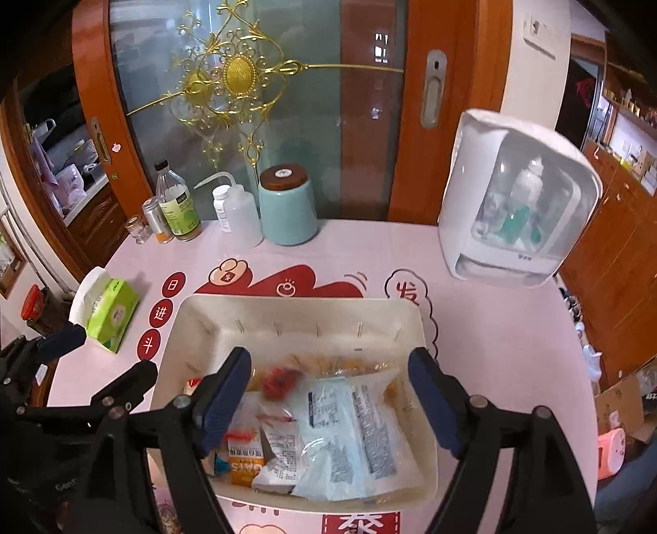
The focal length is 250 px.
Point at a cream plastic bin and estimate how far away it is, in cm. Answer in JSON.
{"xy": [304, 304], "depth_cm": 31.2}
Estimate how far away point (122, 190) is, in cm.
50.5
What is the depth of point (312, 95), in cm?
37.1
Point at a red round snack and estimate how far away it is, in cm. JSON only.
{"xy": [277, 380], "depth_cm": 27.8}
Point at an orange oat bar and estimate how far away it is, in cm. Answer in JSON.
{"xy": [242, 464], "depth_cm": 22.4}
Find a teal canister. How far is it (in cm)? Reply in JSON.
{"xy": [288, 206], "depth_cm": 41.9}
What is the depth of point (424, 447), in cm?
20.8
